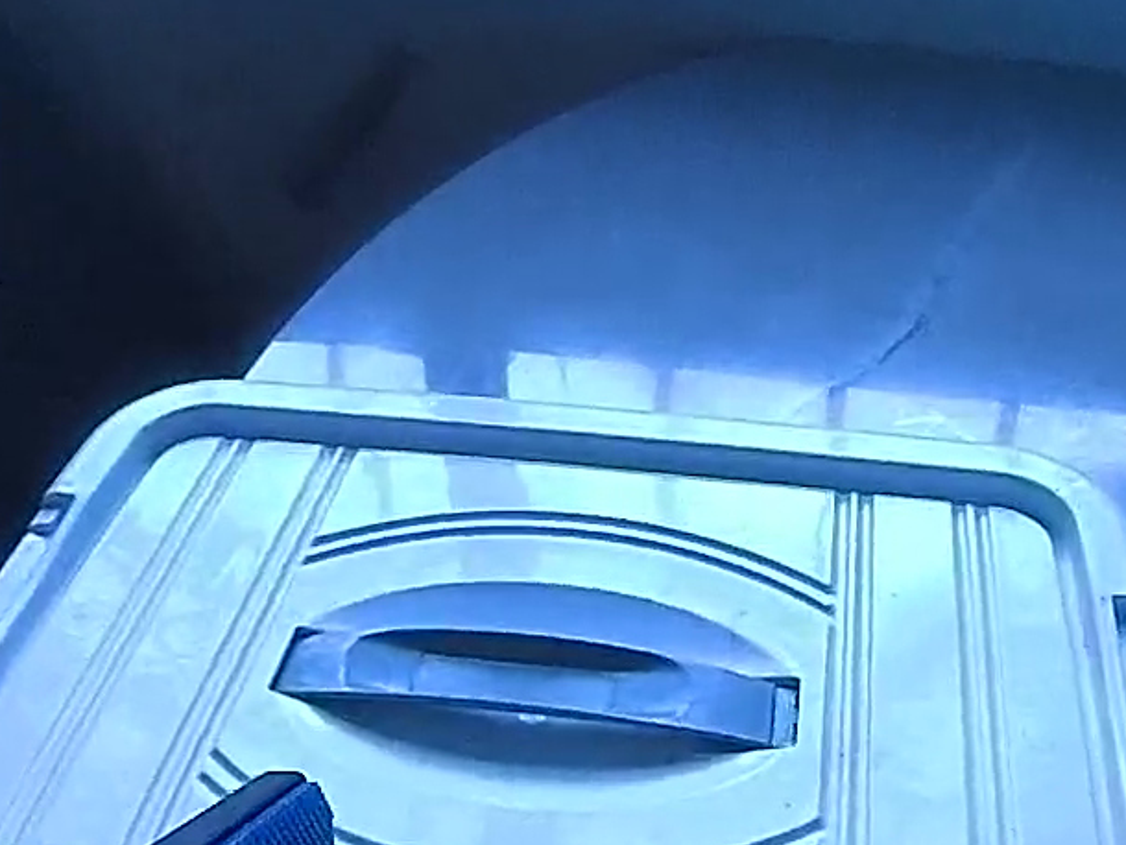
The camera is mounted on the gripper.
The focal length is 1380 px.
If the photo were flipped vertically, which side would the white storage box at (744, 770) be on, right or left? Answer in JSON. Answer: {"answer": "right"}
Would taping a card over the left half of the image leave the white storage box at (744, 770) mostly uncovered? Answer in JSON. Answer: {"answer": "yes"}
